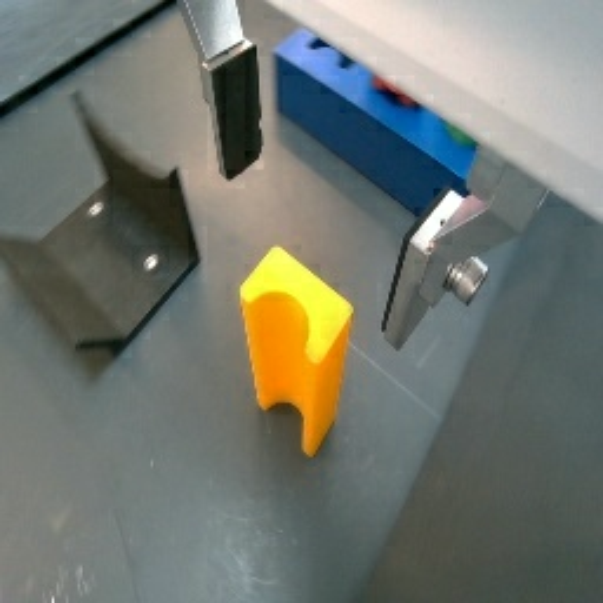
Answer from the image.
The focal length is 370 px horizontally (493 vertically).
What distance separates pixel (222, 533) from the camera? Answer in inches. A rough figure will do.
9
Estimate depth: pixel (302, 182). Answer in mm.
351
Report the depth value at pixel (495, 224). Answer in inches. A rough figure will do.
4
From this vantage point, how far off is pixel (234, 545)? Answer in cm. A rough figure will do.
22
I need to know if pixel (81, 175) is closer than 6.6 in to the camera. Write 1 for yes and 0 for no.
0
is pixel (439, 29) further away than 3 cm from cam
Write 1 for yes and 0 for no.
1
